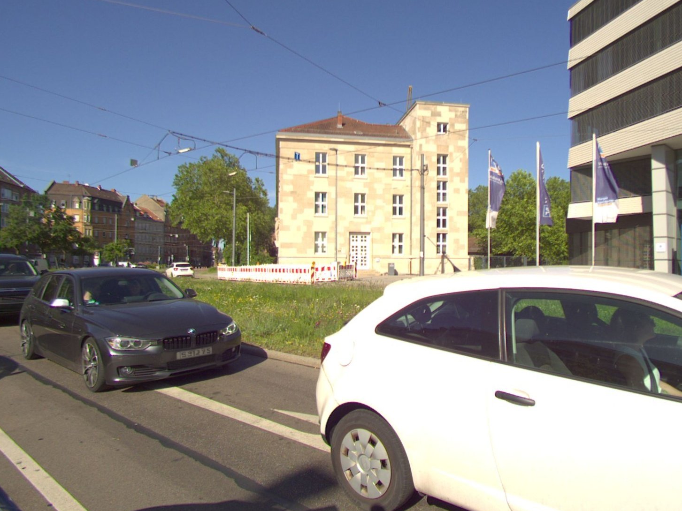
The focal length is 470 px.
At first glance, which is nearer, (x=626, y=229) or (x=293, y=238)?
(x=626, y=229)

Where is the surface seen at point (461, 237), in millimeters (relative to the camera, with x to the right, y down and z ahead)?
(10970, -1571, 42447)

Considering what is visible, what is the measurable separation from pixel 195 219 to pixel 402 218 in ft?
98.6

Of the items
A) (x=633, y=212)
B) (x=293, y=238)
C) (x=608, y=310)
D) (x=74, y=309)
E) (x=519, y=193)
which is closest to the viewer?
(x=608, y=310)

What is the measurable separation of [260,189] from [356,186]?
2944cm

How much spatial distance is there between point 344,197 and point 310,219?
3708 mm

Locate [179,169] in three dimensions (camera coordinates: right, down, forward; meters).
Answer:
(-23.11, -12.03, 67.94)

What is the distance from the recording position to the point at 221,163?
69.2 meters

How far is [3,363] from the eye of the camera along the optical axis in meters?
7.23

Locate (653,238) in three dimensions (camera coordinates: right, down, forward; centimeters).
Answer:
(2073, -107, 3037)

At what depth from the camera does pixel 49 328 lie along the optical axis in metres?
6.27

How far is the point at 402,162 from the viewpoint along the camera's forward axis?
1783 inches

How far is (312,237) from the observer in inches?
1657

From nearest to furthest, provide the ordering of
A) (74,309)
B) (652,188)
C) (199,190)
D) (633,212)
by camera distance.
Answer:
1. (74,309)
2. (652,188)
3. (633,212)
4. (199,190)

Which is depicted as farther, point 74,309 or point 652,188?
point 652,188

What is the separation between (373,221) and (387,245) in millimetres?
2608

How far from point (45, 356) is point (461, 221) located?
3888 cm

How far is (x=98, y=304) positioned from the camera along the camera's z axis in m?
7.10

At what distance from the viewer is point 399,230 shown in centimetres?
4323

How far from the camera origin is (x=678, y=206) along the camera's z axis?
2877 centimetres

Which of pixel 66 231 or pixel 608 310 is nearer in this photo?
pixel 608 310

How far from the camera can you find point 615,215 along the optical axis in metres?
20.2

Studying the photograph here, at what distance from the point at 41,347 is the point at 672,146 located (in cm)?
3328
